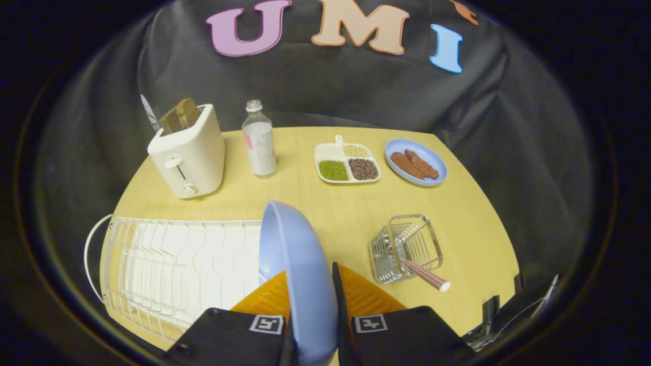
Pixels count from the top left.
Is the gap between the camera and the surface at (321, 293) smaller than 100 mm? Yes.
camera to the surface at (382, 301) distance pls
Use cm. 7.8 cm.
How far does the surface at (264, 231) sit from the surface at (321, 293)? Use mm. 148 mm.
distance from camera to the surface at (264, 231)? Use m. 0.205 m.
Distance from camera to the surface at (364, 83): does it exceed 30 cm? Yes.
